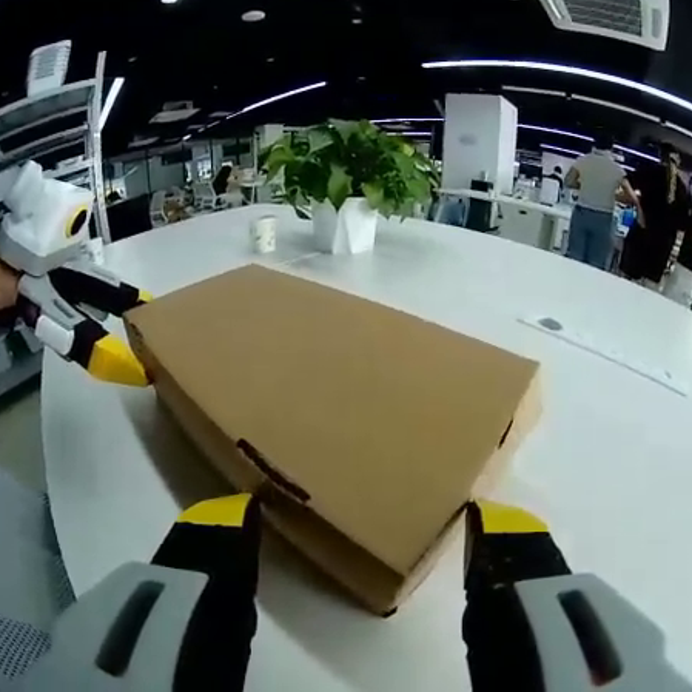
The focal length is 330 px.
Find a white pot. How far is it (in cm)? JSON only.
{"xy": [347, 230], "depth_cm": 65.6}
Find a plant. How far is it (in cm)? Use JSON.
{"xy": [338, 159], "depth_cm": 54.6}
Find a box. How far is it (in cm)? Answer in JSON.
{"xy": [338, 406], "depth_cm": 13.3}
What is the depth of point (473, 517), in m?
0.089
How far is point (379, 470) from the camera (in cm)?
10.5
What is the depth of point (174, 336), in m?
0.182
